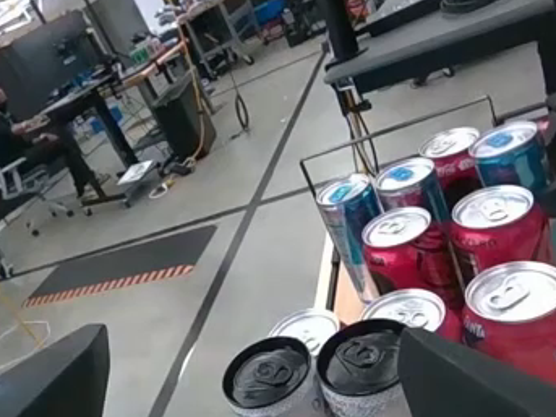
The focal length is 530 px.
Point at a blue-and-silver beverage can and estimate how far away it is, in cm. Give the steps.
Position in the image: (406, 180)
Edges: (382, 205), (439, 187)
Apparent span = √((439 − 382)² + (205 − 187)²) = 60 px
True span ≈ 4.9 cm
Depth = focal length × true span / apparent span = 530 × 4.9 / 60 = 43.3 cm
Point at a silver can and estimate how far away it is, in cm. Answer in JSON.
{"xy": [269, 386], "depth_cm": 29.1}
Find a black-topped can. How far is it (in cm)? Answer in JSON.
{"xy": [362, 390], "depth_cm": 25.7}
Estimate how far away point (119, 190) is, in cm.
449.5
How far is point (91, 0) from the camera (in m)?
5.30
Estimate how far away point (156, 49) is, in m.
5.09
